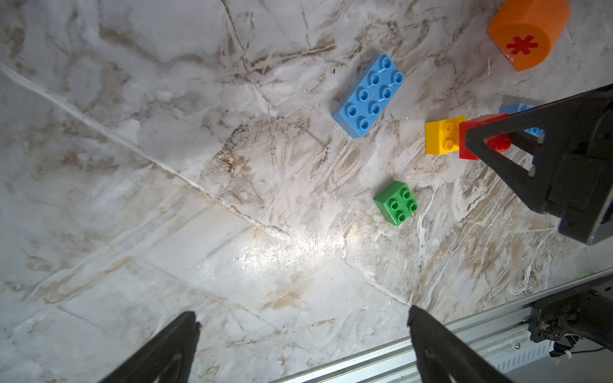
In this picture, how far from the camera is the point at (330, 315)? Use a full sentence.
The point at (330, 315) sits 255 millimeters from the camera.

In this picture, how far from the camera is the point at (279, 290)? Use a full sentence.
The point at (279, 290) sits 233 millimeters from the camera.

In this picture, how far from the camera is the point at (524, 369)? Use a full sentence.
The point at (524, 369) sits 370 millimeters from the camera.

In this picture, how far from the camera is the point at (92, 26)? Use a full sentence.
The point at (92, 26) sits 155 millimeters from the camera.

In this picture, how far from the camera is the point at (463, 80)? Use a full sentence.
The point at (463, 80) sits 231 millimeters from the camera.

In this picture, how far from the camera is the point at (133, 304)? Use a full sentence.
The point at (133, 304) sits 201 millimeters from the camera.

